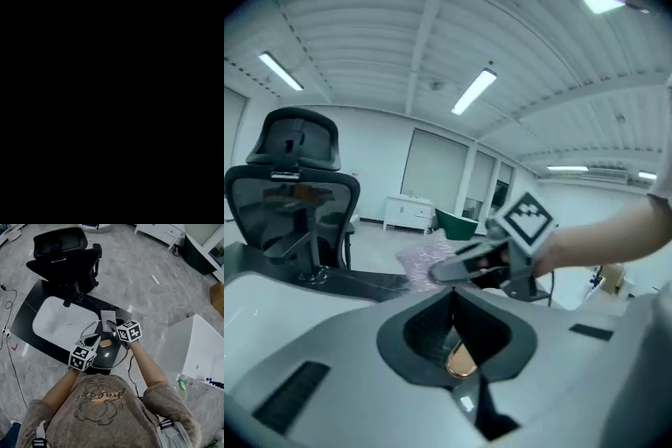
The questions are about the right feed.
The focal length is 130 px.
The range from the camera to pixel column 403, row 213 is 2.8 meters.
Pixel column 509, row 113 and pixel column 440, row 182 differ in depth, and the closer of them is pixel column 509, row 113.
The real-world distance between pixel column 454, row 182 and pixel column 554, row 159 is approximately 2.8 meters.
